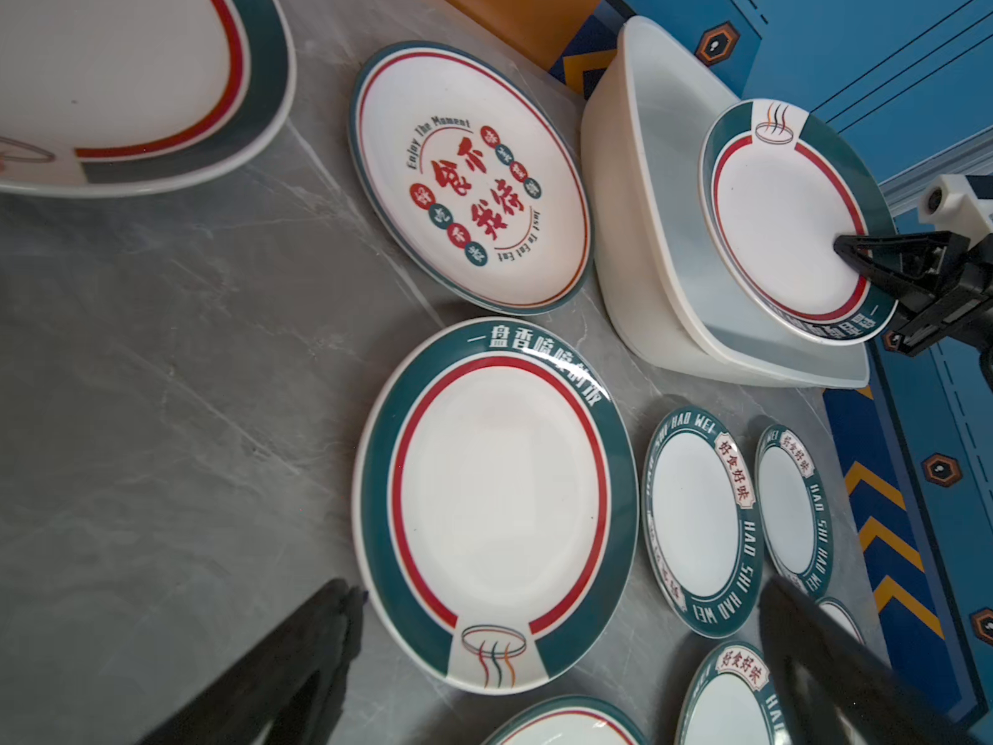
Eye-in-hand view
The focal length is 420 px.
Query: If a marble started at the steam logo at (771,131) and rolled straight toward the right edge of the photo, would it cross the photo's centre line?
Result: no
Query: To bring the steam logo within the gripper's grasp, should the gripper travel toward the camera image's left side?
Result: no
